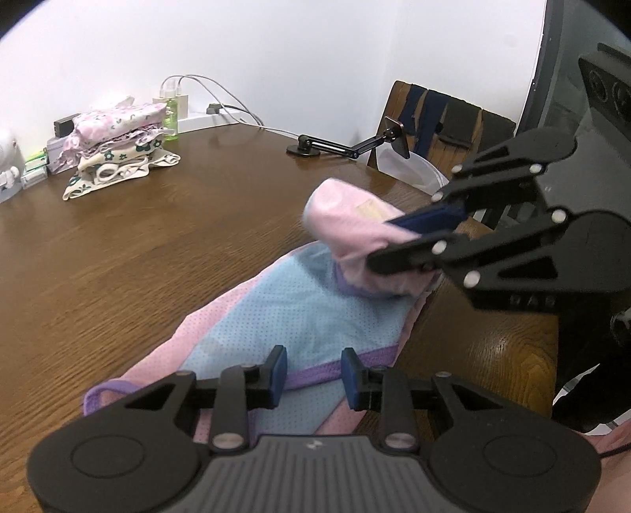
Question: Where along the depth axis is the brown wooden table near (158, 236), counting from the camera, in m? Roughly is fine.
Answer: 0.25 metres

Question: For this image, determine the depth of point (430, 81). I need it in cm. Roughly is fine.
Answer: 88 centimetres

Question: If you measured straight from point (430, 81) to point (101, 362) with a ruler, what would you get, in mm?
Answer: 1254 millimetres

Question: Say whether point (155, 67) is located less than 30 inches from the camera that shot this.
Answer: yes

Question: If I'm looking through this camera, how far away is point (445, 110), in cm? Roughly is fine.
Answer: 68 centimetres

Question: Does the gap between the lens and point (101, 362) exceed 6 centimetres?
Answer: yes

